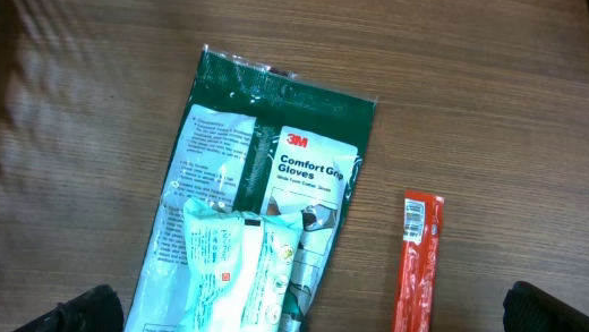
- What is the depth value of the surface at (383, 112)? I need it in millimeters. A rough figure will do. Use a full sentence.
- The camera depth at the surface at (383, 112) is 298 mm.
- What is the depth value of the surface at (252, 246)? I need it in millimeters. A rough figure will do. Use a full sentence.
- The camera depth at the surface at (252, 246) is 239 mm.
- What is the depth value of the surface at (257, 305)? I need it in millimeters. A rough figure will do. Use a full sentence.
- The camera depth at the surface at (257, 305) is 235 mm.
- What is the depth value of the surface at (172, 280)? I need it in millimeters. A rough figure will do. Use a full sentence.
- The camera depth at the surface at (172, 280) is 252 mm.
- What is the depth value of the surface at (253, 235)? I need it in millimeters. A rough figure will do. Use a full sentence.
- The camera depth at the surface at (253, 235) is 240 mm.
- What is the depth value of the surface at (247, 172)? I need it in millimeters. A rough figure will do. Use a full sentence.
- The camera depth at the surface at (247, 172) is 271 mm.
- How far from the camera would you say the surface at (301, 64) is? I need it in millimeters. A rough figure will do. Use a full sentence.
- From the viewpoint of this photo, the surface at (301, 64) is 299 mm away.
